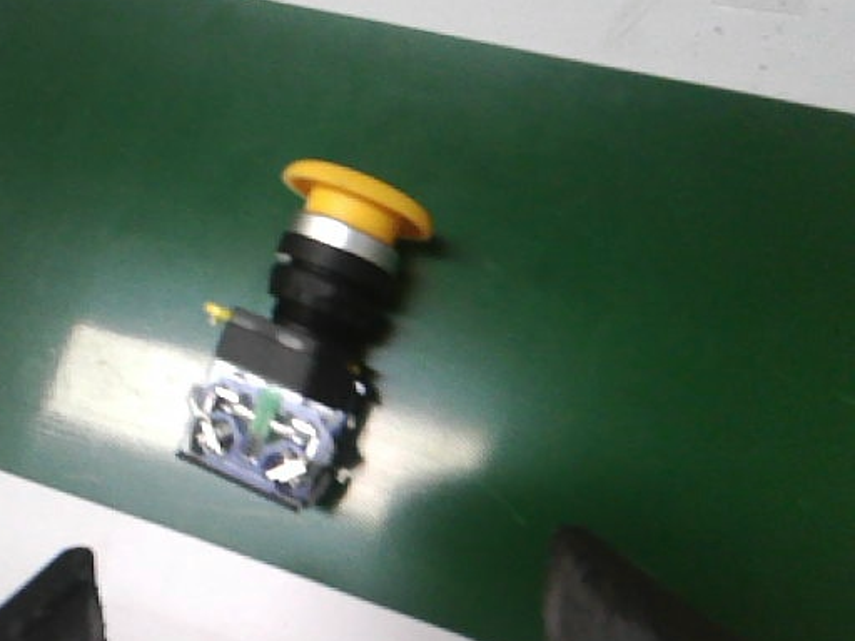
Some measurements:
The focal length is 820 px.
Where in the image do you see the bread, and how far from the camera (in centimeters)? not in view
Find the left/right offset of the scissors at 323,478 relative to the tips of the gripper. can't see any scissors
